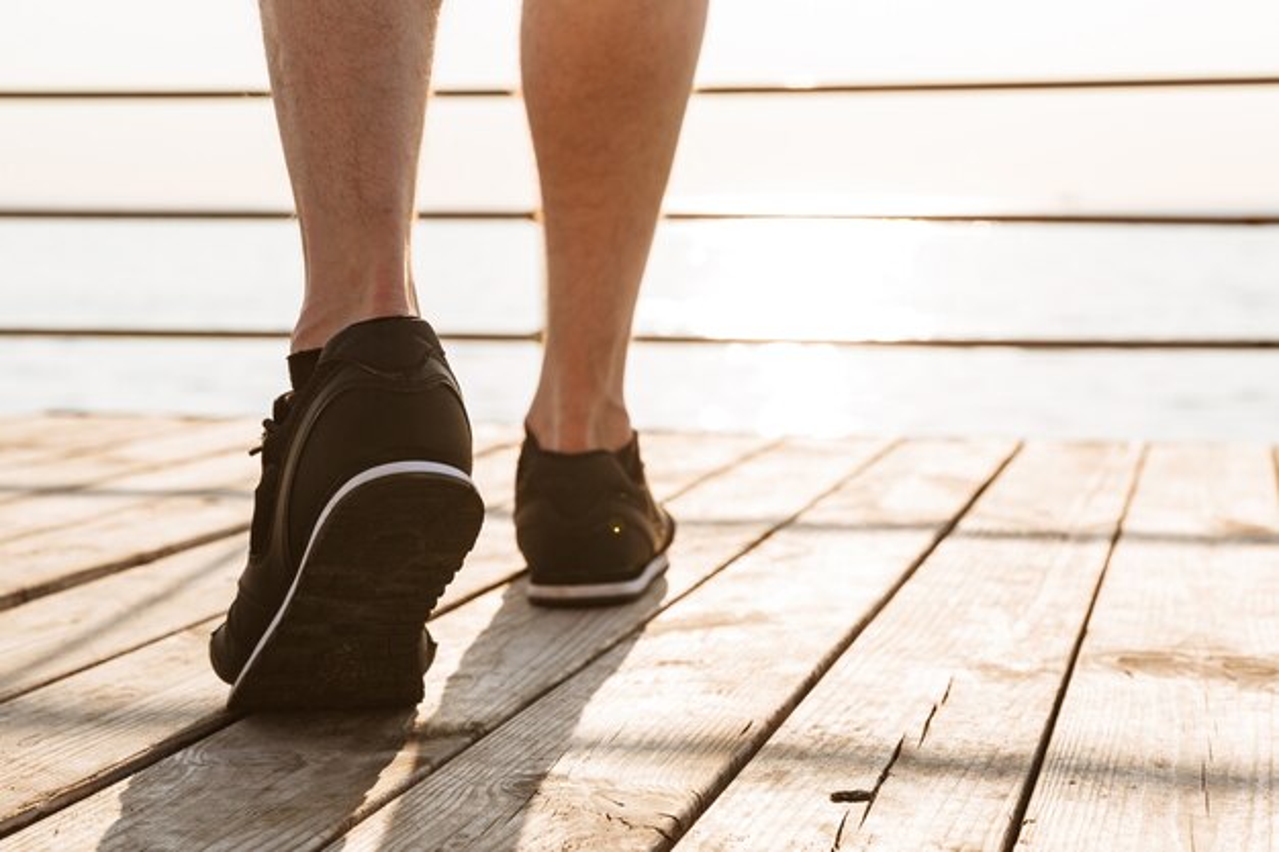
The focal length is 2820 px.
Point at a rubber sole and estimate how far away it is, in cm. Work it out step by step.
Location: (364, 597)
Endpoints: (285, 707), (452, 477)
Span in pixels = √((452 - 285)² + (707 - 477)²) = 284 px
Physical span ≈ 15.5 cm
Distance from the camera = focal length × physical span / span in pixels = 2820 × 15.5 / 284 = 153.9 cm
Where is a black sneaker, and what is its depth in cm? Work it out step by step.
Location: (354, 526)
Endpoints: (301, 705), (407, 317)
Span in pixels = √((407 - 301)² + (705 - 317)²) = 402 px
Physical span ≈ 22.0 cm
Distance from the camera = focal length × physical span / span in pixels = 2820 × 22.0 / 402 = 154.3 cm
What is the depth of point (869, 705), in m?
1.64
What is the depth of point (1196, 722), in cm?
161.4
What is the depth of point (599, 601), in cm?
195.2
